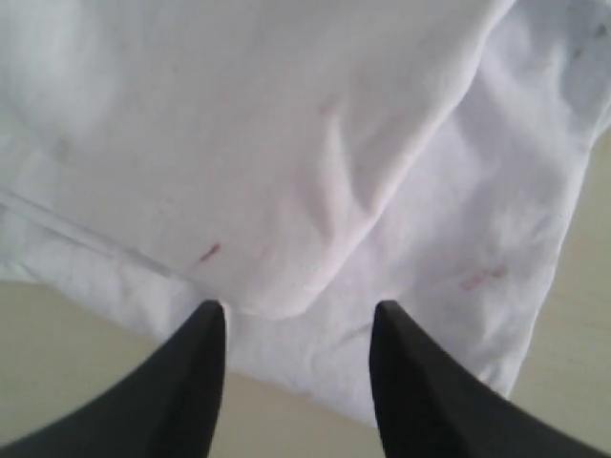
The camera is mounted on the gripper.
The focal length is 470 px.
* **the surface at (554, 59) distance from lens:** 0.169 m
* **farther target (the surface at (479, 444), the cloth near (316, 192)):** the cloth near (316, 192)
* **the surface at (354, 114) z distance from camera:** 0.177 m
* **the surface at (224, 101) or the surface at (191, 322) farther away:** the surface at (224, 101)
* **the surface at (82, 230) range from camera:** 0.195 m
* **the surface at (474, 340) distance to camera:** 0.187 m
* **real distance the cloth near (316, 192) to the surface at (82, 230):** 0.098 m
